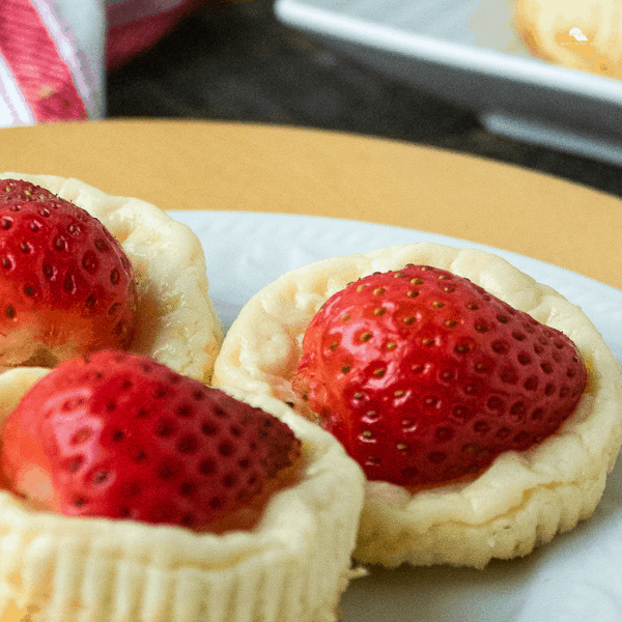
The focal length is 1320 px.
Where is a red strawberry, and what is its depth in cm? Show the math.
Position in the image: (433, 375)
Endpoints: (301, 361), (583, 390)
Apparent size = √((583 − 301)² + (390 − 361)²) = 283 px
Real size ≈ 3.3 cm
Depth = focal length × real size ÷ apparent size = 1320 × 3.3 ÷ 283 = 15.4 cm
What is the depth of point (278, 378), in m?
0.168
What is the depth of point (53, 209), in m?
0.159
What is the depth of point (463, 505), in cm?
15.1
